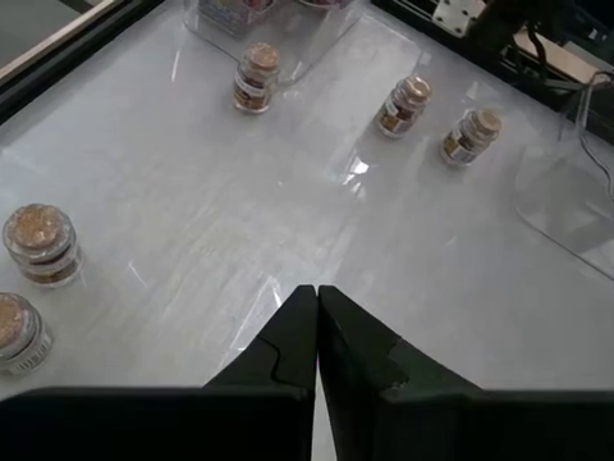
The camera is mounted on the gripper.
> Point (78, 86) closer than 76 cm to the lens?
Yep
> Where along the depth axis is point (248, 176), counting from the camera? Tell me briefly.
Maybe 38.6 cm.
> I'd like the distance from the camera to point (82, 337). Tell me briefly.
That's 27.7 cm.
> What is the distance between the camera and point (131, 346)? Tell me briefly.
About 28.5 cm.
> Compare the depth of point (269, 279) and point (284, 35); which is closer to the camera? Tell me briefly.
Point (269, 279).
